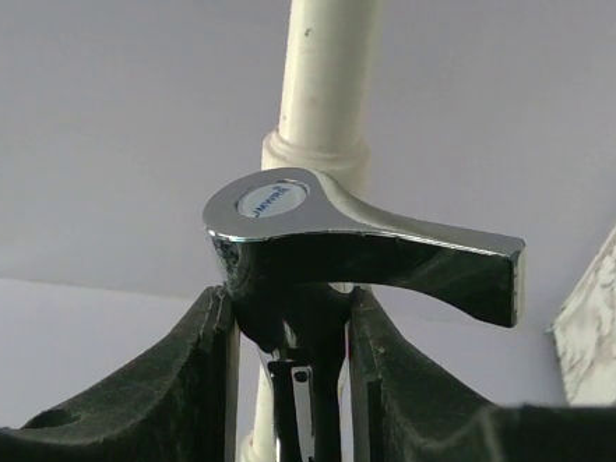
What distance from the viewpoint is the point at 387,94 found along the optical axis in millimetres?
627

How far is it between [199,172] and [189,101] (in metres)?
0.106

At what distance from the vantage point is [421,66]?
0.598 meters

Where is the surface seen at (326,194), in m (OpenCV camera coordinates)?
(0.004, -0.008, 0.125)

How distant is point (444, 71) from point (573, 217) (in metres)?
0.284

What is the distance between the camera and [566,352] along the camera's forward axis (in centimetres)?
84.0

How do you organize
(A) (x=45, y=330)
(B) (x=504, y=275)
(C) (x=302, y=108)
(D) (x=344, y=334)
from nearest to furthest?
1. (B) (x=504, y=275)
2. (D) (x=344, y=334)
3. (C) (x=302, y=108)
4. (A) (x=45, y=330)

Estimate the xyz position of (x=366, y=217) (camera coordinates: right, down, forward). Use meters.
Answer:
(0.011, -0.003, 0.115)

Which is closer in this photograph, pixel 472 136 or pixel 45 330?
pixel 472 136

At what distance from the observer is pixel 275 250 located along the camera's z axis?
0.117m

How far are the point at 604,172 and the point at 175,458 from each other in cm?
72.2

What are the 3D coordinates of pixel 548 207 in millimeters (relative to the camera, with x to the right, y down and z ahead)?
(298, -30, 743)

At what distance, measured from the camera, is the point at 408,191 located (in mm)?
734

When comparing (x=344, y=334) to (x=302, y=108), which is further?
(x=302, y=108)

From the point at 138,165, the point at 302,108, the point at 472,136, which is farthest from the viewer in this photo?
the point at 138,165

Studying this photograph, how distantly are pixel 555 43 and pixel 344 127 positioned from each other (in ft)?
1.583

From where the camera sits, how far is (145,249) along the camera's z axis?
848mm

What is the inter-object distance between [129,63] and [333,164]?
499 mm

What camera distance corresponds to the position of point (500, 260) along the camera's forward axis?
9.9 centimetres

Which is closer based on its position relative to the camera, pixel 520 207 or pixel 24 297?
pixel 520 207

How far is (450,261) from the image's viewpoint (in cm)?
10.4

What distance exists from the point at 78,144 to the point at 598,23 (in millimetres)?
562

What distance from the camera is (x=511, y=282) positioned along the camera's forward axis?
0.100m
